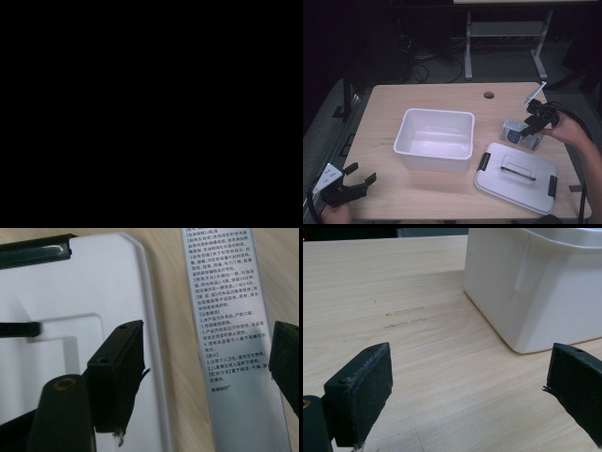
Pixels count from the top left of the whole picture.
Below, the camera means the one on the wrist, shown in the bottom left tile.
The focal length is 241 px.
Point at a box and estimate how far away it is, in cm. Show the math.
Location: (231, 324)
Endpoints: (198, 337), (267, 326)
Apparent span = √((267 − 198)² + (337 − 326)²) = 70 px
Actual span ≈ 3.5 cm
Depth = focal length × actual span ÷ apparent span = 241 × 3.5 ÷ 70 = 12.1 cm
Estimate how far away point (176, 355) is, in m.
0.205
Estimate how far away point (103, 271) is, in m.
0.182
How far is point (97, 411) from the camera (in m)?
0.071
